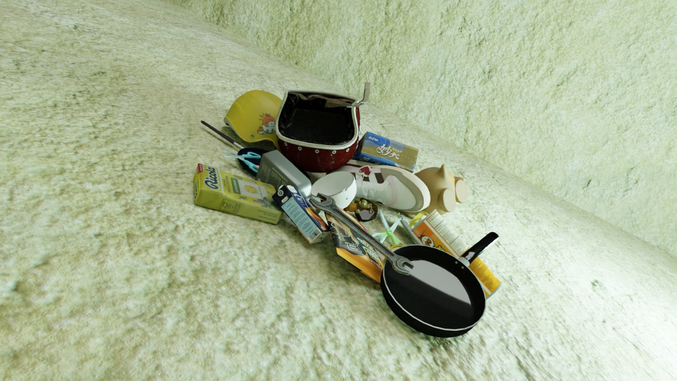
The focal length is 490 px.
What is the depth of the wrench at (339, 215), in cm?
96.6
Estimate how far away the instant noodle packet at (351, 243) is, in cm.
100.9
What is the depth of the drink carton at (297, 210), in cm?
99.5
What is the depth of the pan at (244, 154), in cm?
127.2
